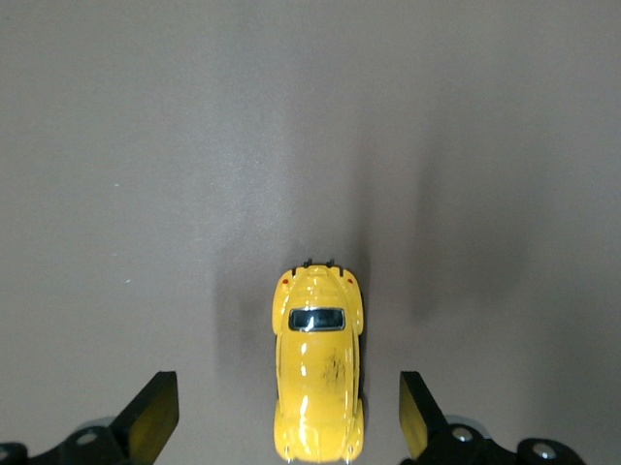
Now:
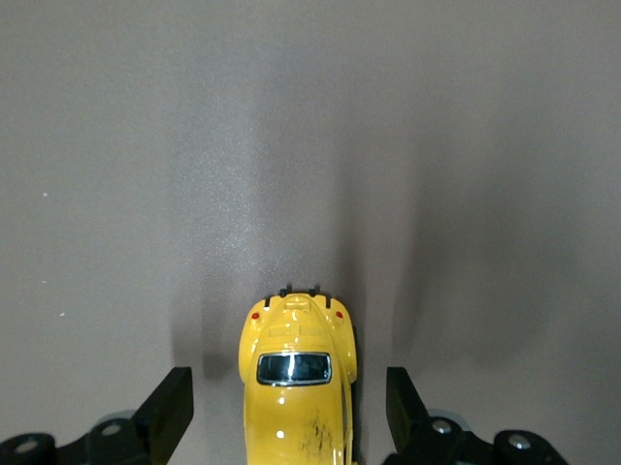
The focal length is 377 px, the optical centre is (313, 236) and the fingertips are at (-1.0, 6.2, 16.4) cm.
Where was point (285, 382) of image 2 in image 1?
[309, 328]
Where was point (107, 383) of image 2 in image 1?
[161, 337]
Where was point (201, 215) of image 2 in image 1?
[241, 203]
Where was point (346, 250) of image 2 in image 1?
[356, 233]
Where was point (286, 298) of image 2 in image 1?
[309, 269]
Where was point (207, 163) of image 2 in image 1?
[246, 162]
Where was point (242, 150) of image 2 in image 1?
[274, 152]
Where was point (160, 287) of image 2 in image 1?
[207, 260]
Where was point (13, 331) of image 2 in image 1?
[87, 294]
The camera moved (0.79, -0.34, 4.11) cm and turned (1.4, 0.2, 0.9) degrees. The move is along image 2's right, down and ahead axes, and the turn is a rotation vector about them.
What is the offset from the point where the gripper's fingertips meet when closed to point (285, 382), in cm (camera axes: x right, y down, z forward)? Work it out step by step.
Match in image 1: (309, 328)
Lens distortion: small
With the camera's turn undone = (309, 328) rotated by (-1.4, -0.2, -0.9) degrees = (309, 338)
Shift in y = 338 - 382 = -44 px
Pixels from centre = 338 - 236 = 102 px
Depth = (focal length × move down - pixels from centre × move ahead) / shift = (377 × (-0.34) - 102 × 4.11) / (-44) = (-128.18 - 419.22) / (-44) = -547.4 / (-44) = 12.4 cm
Right of the camera = (x - centre x) × depth / focal length = (285 - 313) × 12.4 / 377 = -0.9 cm
Down from the camera = (y - centre y) × depth / focal length = (382 - 236) × 12.4 / 377 = 4.8 cm
From the fingertips = (right, down, depth) - fingertips = (-0.9, 4.8, 12.4) - (-1.0, 6.2, 16.4) = (0.1, -1.4, -4.0) cm
Between the fingers? maybe
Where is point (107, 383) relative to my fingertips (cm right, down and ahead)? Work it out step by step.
Match in image 1: (161, 337)
Lens distortion: small
With the camera's turn undone = (161, 337) rotated by (-1.4, -0.2, -0.9) degrees = (160, 350)
Shift in x = 160 - 107 = 53 px
Pixels from centre = 160 - 313 = -153 px
Depth = (focal length × move right - pixels from centre × move ahead) / shift = (377 × 0.79 - (-153) × 4.11) / 53 = (297.83 - (-628.83)) / 53 = 926.66 / 53 = 17.5 cm
Right of the camera ≈ -9.7 cm
Down from the camera ≈ 6.9 cm
From the fingertips = (right, down, depth) - fingertips = (-9.7, 6.9, 17.5) - (-1.0, 6.2, 16.4) = (-8.7, 0.7, 1.1) cm
Between the fingers? no
